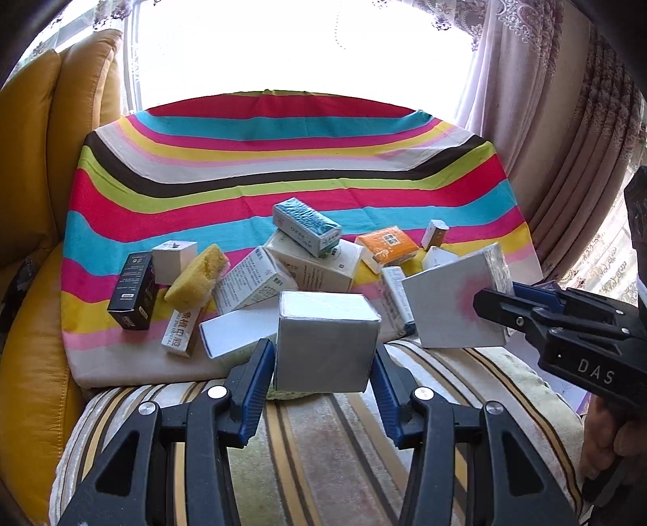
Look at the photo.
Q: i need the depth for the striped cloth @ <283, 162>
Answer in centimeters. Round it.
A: About 50cm.
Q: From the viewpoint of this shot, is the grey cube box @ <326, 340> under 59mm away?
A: No.
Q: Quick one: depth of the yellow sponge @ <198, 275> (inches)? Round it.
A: About 8in.
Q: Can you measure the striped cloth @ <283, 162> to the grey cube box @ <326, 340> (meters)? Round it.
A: About 0.49m.
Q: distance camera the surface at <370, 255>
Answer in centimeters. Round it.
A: About 30cm.
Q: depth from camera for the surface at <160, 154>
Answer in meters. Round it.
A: About 0.40m.
